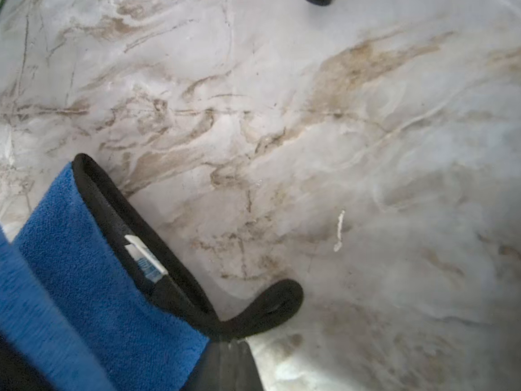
[request] How far forward must the end effector still travel before its fingertips draw even with the black-edged blue terry dishcloth at column 4, row 291? Roughly is fine.
[reply] Still 18 millimetres.
[request] Looking at the image, how far left or right of the fingertips is the black-edged blue terry dishcloth at column 4, row 291? Roughly is fine.
[reply] Something like 82 millimetres left.
